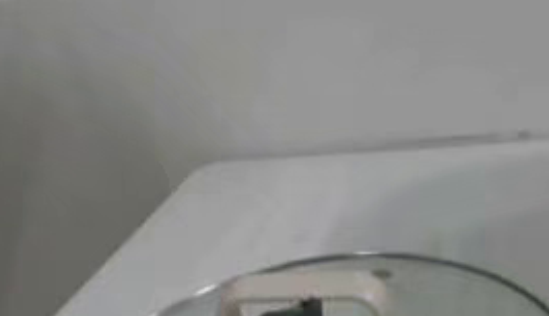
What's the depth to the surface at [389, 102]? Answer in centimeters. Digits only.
68.3
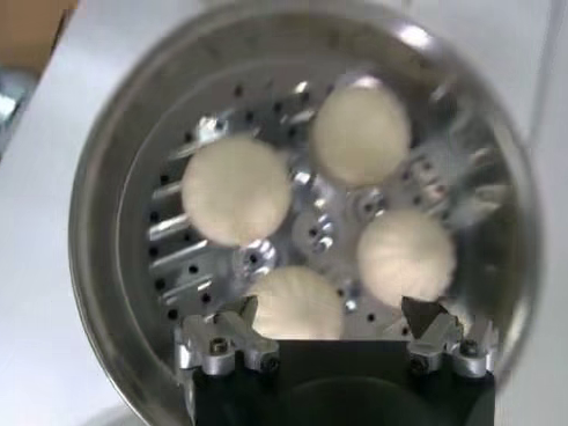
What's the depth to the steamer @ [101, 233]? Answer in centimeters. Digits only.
23.8
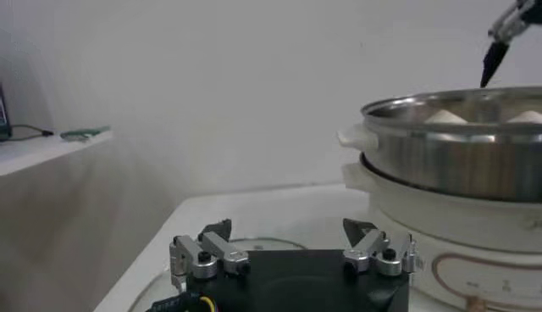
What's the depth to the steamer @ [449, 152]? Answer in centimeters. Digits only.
26.3
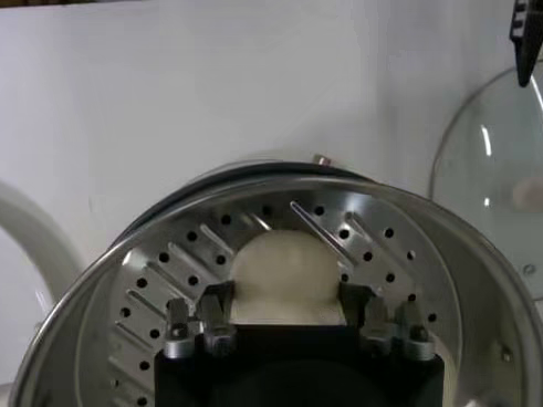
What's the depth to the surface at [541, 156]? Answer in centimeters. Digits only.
42.1
